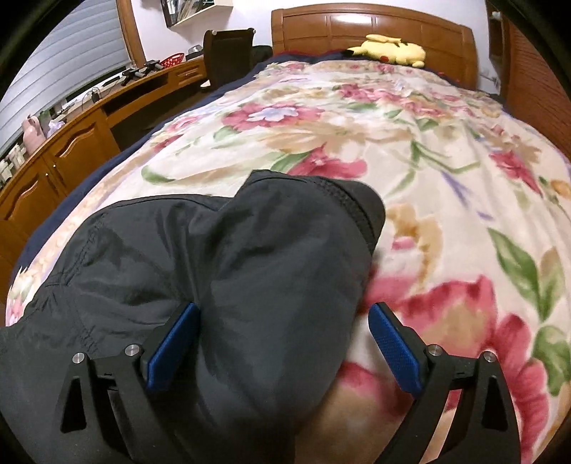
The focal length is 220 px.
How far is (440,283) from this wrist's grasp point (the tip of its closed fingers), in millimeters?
113

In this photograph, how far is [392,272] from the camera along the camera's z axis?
0.150 metres

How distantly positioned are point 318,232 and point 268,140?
0.248 metres

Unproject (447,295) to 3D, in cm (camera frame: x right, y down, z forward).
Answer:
(11.5, 3.7, 12.7)

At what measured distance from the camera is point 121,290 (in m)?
0.129

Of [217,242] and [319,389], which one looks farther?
[217,242]

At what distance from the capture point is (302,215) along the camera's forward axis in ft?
0.388

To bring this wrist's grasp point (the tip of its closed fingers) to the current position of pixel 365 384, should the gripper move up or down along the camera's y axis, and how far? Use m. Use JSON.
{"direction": "down", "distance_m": 0.042}

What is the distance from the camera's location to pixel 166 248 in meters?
0.141

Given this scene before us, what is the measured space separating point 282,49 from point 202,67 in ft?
1.933

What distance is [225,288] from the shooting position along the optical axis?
11.2 centimetres

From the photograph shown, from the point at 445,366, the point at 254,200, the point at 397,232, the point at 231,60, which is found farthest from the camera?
the point at 231,60

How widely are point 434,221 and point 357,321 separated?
0.397 feet

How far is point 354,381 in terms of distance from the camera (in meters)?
0.106

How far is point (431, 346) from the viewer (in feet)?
0.225

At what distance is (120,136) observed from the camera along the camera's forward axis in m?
0.930

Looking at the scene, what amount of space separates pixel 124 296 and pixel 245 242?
101 mm

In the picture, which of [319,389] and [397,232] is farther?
[397,232]

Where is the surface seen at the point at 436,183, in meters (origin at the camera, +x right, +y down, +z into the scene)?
(0.169, -0.066, 0.203)

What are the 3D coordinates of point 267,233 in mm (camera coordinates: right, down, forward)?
(-9, -5, 116)

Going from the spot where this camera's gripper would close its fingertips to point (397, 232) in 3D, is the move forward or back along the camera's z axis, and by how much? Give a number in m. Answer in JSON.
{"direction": "forward", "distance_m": 0.044}

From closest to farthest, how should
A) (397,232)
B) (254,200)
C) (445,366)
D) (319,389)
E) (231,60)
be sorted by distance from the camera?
(445,366) → (319,389) → (254,200) → (397,232) → (231,60)

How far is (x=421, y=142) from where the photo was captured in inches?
10.24

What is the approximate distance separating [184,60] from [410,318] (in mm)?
2072

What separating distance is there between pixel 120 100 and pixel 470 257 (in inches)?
59.79

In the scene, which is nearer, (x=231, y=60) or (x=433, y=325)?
(x=433, y=325)

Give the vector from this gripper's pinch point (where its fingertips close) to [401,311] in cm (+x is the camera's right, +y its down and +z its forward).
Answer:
(7.5, 0.8, 0.0)
